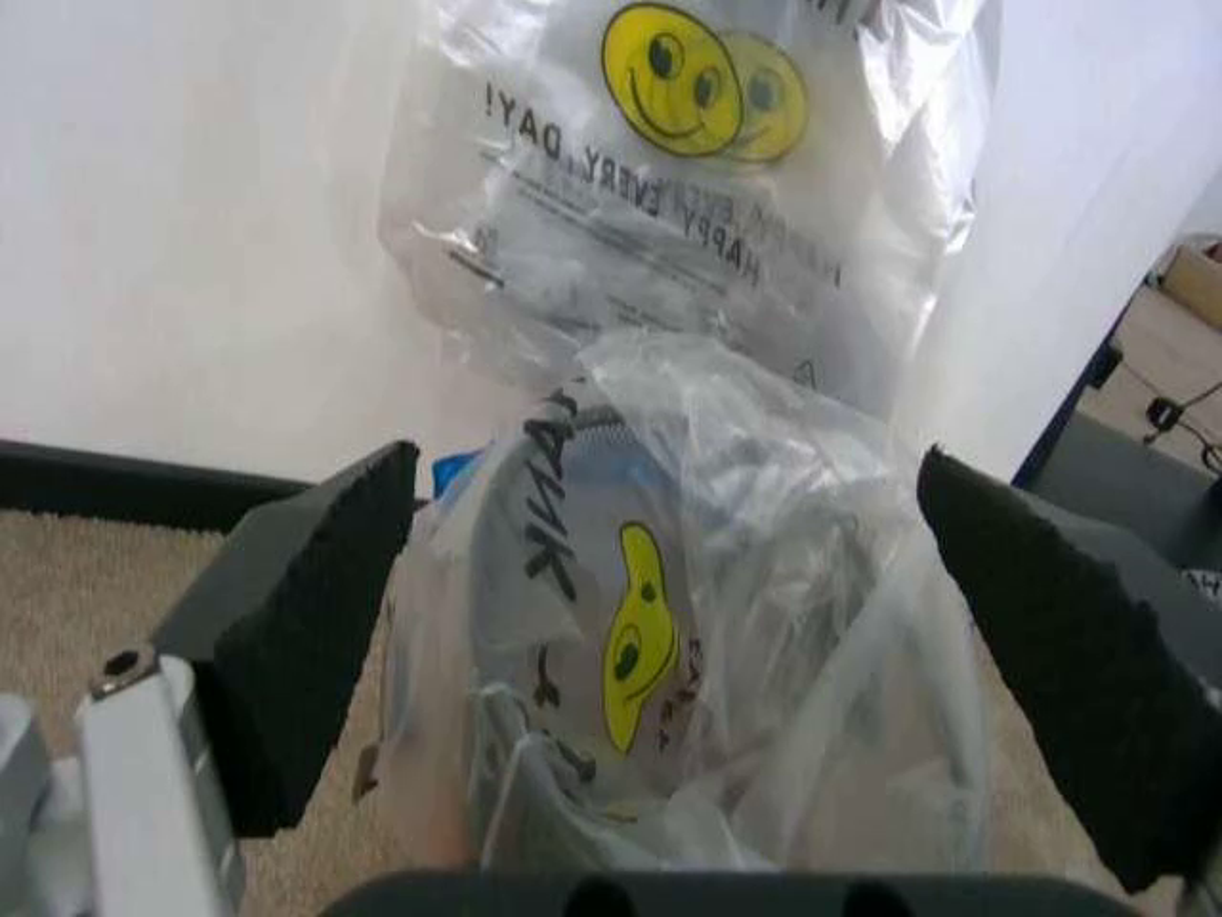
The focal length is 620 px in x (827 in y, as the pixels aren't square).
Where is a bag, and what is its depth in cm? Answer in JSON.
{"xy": [739, 172], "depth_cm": 43.3}
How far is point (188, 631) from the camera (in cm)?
7.3
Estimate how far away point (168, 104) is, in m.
0.38
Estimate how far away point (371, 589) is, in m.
0.10
